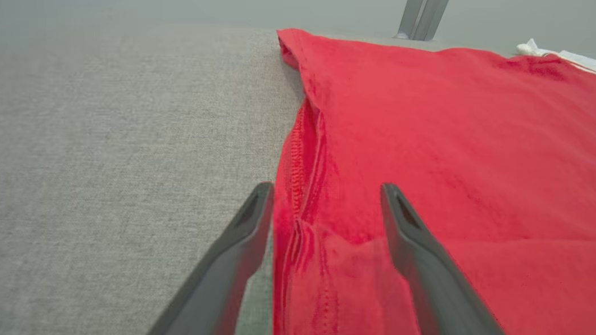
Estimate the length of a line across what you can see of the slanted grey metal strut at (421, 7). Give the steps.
Real size ≈ 7.7 cm
Endpoints: (406, 3), (443, 14)
Apparent size = √((443 - 406)² + (14 - 3)²) = 39 px
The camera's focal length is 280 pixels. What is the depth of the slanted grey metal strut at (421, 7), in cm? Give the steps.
Distance from the camera = focal length · real size / apparent size = 280 · 7.7 / 39 = 55.3 cm
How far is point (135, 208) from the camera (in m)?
0.13
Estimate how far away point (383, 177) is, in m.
0.16
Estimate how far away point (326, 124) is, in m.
0.17
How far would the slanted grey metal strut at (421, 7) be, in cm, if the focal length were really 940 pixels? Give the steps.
Distance from the camera = focal length · real size / apparent size = 940 · 7.7 / 39 = 185.6 cm
